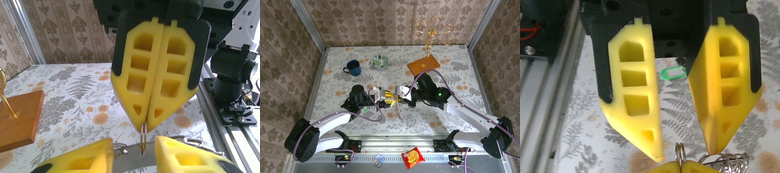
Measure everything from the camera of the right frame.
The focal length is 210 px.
1. Tool tip moves 70 cm along its heading. Still short of the green-headed key @ x=673, y=73 afterwards?
no
